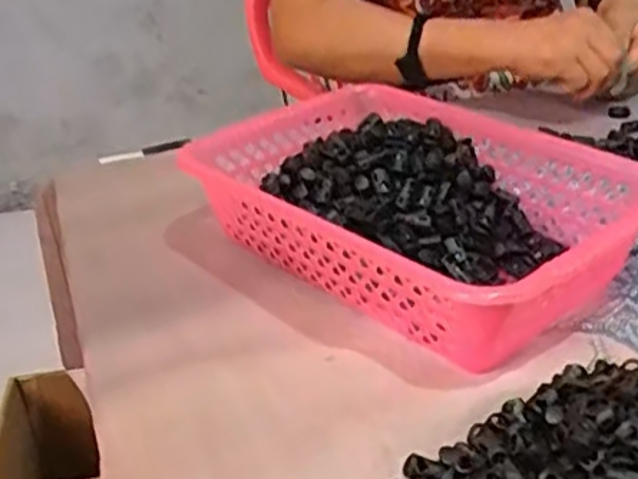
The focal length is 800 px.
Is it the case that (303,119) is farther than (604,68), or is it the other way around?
(604,68)

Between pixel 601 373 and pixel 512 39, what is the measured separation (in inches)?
17.61

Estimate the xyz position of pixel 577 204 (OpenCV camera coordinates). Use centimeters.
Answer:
(19.1, -2.6, 58.6)

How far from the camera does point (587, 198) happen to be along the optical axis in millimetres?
583

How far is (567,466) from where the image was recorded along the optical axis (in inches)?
15.14

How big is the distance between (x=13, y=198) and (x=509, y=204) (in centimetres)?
111.3

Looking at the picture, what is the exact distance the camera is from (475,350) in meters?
0.457

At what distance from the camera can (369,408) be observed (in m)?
0.440

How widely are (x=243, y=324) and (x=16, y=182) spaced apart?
113.5 centimetres

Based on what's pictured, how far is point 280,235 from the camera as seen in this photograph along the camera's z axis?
552 millimetres

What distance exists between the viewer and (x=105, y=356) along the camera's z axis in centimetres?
49.6

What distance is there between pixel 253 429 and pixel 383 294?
11.6 cm

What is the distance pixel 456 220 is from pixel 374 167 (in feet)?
0.235

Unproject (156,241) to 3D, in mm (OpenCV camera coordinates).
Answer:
(-129, 2, 641)

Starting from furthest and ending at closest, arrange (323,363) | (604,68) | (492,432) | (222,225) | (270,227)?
(604,68) → (222,225) → (270,227) → (323,363) → (492,432)

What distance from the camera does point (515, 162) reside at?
618 mm

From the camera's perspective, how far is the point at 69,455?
0.964 m

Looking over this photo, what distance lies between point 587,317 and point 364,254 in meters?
0.171

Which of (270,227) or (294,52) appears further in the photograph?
(294,52)

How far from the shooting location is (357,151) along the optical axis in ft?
2.015

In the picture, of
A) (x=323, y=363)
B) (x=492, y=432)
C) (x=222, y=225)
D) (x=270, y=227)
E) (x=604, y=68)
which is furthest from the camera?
(x=604, y=68)

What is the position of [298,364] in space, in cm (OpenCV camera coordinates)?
(-1.2, 7.5, 48.1)

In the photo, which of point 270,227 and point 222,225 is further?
point 222,225
